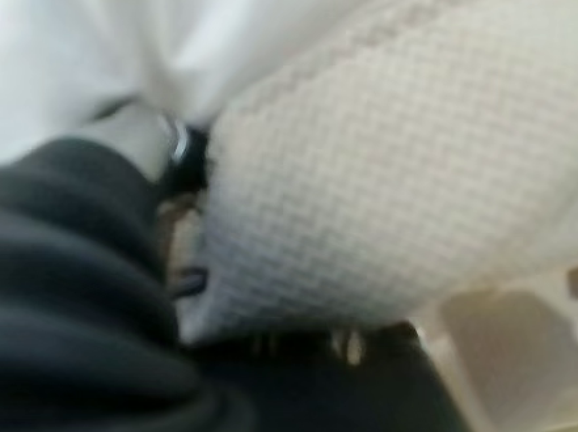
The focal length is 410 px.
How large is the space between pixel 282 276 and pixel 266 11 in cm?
5.5

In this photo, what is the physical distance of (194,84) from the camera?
87 millimetres

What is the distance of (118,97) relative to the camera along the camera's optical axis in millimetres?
88

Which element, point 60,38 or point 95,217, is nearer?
point 95,217

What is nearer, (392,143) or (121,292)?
(121,292)

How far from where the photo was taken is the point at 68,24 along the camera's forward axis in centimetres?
8.5

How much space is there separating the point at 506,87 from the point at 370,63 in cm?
2.7

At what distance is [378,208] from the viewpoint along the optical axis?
0.084 m

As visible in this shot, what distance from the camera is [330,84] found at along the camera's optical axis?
0.270 ft

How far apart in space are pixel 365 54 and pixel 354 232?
0.117 ft

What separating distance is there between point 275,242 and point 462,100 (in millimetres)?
46

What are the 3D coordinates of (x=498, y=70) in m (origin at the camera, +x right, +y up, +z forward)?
(0.040, 0.029, 0.084)

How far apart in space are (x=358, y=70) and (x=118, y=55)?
51 mm

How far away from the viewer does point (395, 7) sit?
0.269 ft

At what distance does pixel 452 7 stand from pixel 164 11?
0.058 meters

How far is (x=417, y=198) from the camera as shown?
0.277 feet

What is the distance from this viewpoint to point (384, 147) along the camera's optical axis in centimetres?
8.2

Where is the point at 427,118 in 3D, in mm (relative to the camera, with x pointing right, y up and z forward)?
(27, 20, 83)

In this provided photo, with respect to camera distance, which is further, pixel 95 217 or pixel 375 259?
pixel 375 259

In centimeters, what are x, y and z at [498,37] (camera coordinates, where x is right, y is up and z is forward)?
(4.1, 3.5, 8.3)

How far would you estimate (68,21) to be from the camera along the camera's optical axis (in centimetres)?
8.5
